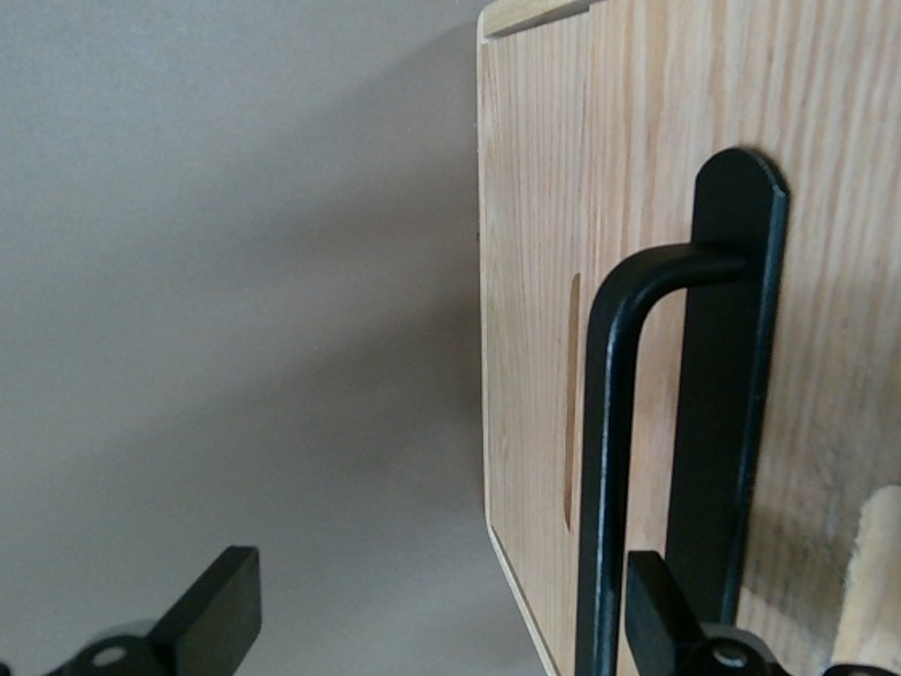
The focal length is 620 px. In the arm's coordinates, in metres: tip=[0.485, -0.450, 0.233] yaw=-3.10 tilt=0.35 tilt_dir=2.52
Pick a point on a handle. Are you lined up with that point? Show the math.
Handle: at (609, 466)
Going straight down, the gripper lands at: (354, 279)
Gap right in the image ≈ 0.035 m
Gap up in the image ≈ 0.028 m (as if seen from straight overhead; perspective puts the point's pixel below the landing spot)
Image right, in the arm's axes = (cos(yaw), sin(yaw)) = (cos(-3.10), sin(-3.10)) = (-0.999, -0.042)
Image up, in the arm's axes = (-sin(yaw), cos(yaw)) = (0.042, -0.999)
Move = gap right × image right + gap up × image up = 0.035 × (-0.999, -0.042) + 0.028 × (0.042, -0.999) = (-0.034, -0.029) m
Goal = tip + move = (0.485, -0.450) + (-0.034, -0.029) = (0.451, -0.479) m
Distance to move = √((-0.034)² + (-0.029)²) = 0.045 m
Lined up (within 0.02 m)? 0.045 ≥ 0.02, so no
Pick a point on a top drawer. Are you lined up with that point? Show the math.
Top drawer: at (866, 175)
Going straight down, the gripper lands at: (354, 279)
Gap right in the image ≈ 0.069 m
Gap up in the image ≈ 0.093 m
Image right, in the arm's axes = (cos(yaw), sin(yaw)) = (cos(-3.10), sin(-3.10)) = (-0.999, -0.042)
Image up, in the arm's axes = (-sin(yaw), cos(yaw)) = (0.042, -0.999)
Move = gap right × image right + gap up × image up = 0.069 × (-0.999, -0.042) + 0.093 × (0.042, -0.999) = (-0.065, -0.096) m
Goal = tip + move = (0.485, -0.450) + (-0.065, -0.096) = (0.420, -0.546) m
Distance to move = √((-0.065)² + (-0.096)²) = 0.116 m
Lined up (within 0.02 m)? 0.116 ≥ 0.02, so no
